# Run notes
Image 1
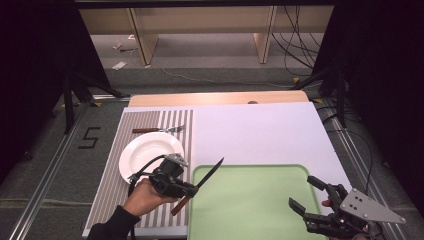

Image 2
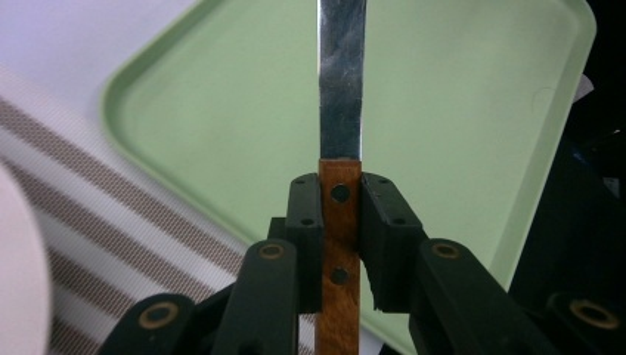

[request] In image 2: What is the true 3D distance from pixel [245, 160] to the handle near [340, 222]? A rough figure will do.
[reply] 12 cm.
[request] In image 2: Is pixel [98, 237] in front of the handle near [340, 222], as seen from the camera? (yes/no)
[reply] No.
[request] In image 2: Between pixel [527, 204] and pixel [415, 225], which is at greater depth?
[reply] Pixel [527, 204].
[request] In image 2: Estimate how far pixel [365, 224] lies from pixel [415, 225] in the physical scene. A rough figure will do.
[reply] 2 cm.
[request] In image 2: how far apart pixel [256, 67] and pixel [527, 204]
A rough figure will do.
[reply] 22 cm.
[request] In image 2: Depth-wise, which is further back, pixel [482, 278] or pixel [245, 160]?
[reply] Pixel [245, 160].
